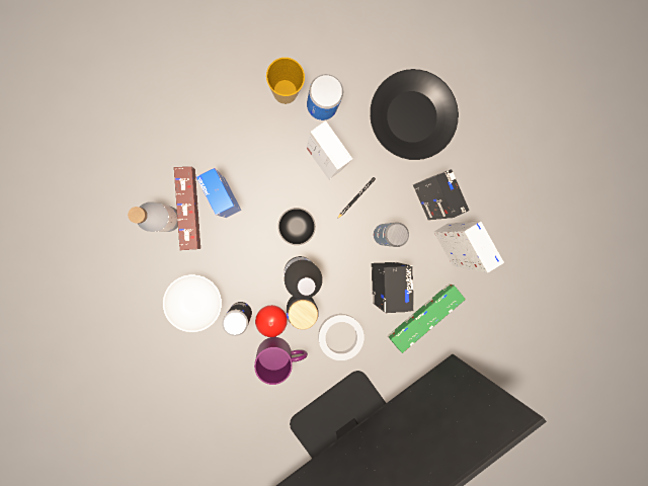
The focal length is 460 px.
Compute the depth of the box at (440, 196) in camera coordinates. A rough figure will do.
Answer: 0.97 m.
What's the distance from my viewpoint to the jar at (302, 312)? A rough figure will do.
Answer: 0.99 m.
Estimate the real-world distance between point (429, 58) and the box at (440, 196). A rough figure will do.
Answer: 0.38 m.
For the log: distance between the jar at (302, 312) and point (377, 237)? A rough figure will do.
Answer: 0.25 m.
Give the depth of point (382, 298) relative to the camera. A rough figure will do.
Answer: 1.00 m.
